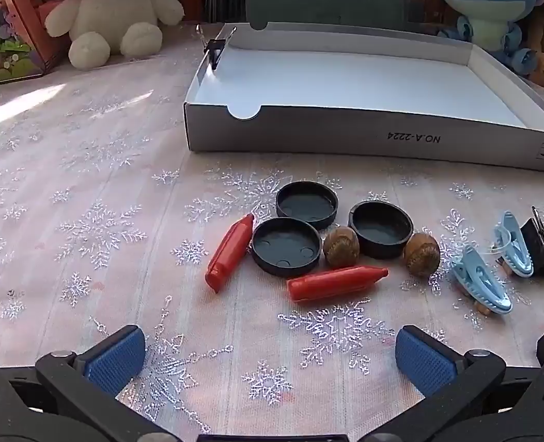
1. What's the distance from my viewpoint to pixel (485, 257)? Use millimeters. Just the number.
186
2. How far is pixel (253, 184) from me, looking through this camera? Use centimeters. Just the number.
22.6
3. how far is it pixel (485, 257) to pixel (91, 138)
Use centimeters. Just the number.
27.9
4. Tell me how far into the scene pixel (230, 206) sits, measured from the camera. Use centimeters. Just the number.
21.1
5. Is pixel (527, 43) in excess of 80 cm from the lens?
no
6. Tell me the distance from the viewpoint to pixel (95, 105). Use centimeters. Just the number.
31.3
